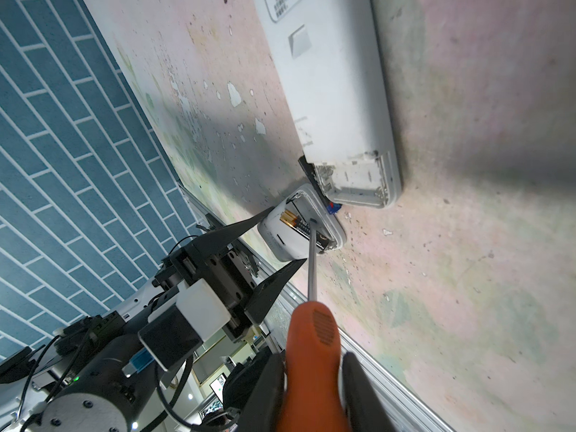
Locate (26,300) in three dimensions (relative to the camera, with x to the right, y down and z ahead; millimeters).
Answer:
(-618, 190, 632)

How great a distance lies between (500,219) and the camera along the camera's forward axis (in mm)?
89

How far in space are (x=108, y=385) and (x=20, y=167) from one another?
0.59m

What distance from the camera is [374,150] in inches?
4.14

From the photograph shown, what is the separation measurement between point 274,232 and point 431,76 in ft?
0.58

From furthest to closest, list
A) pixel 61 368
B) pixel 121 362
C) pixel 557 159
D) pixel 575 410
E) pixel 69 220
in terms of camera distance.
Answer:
pixel 69 220 > pixel 61 368 > pixel 121 362 > pixel 575 410 > pixel 557 159

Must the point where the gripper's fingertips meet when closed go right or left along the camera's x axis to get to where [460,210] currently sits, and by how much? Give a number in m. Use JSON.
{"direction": "right", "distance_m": 0.069}

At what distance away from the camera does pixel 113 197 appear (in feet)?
2.18

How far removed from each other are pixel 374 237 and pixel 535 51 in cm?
11.0

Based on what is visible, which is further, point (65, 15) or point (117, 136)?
point (117, 136)

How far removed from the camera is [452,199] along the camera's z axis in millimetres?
102

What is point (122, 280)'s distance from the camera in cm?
74.4

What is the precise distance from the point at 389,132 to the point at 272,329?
76.9 cm

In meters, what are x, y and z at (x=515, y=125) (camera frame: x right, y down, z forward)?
(0.074, -0.028, 0.073)

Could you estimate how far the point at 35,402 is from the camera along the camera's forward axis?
0.25 meters

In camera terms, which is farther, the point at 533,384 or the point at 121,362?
the point at 121,362

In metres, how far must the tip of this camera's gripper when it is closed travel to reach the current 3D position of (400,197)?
0.09

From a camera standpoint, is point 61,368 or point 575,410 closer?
point 575,410

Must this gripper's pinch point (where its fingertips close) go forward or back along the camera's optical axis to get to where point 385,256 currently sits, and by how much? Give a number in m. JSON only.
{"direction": "forward", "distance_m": 0.066}

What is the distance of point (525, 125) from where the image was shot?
0.07m

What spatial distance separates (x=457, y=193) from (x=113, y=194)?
30.02 inches

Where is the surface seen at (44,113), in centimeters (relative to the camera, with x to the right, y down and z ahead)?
(-48.9, -19.2, 55.1)

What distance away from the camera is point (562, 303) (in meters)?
0.09

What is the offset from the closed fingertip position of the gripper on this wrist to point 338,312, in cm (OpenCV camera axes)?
(5.2, 5.0, 18.1)

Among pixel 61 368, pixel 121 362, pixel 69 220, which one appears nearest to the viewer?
pixel 121 362

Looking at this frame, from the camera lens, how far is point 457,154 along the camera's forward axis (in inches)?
3.60

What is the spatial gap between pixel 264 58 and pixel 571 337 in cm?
20.2
